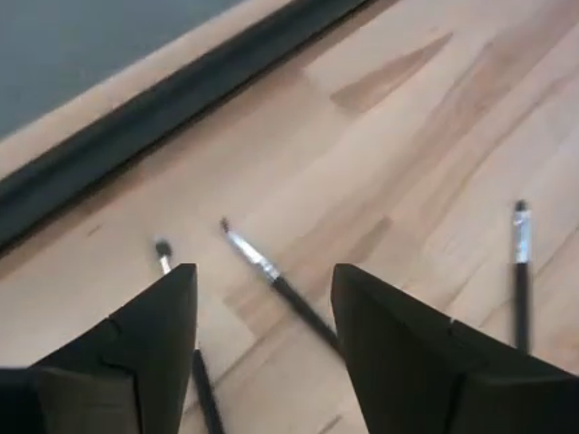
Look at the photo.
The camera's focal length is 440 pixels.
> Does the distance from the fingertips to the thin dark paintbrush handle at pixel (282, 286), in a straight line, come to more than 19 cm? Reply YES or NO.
NO
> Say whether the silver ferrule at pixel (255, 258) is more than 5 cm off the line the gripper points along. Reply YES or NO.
NO
